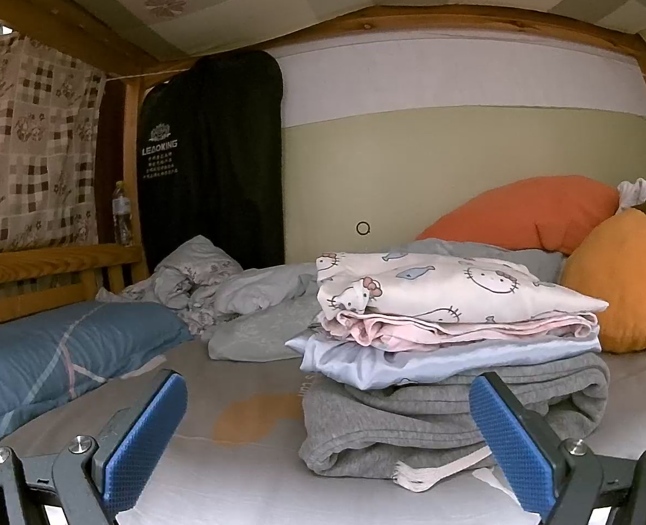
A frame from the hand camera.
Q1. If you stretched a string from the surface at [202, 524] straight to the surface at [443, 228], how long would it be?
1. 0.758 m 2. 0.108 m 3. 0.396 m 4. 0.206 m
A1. 1. 0.758 m

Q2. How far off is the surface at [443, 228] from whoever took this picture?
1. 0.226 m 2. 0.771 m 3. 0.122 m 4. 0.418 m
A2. 2. 0.771 m

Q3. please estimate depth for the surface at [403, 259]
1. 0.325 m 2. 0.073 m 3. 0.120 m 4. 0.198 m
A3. 1. 0.325 m

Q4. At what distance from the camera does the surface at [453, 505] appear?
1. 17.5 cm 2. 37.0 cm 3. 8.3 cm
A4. 1. 17.5 cm

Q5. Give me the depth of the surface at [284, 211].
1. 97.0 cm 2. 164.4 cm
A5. 1. 97.0 cm

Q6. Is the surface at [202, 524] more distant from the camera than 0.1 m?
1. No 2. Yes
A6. 2. Yes

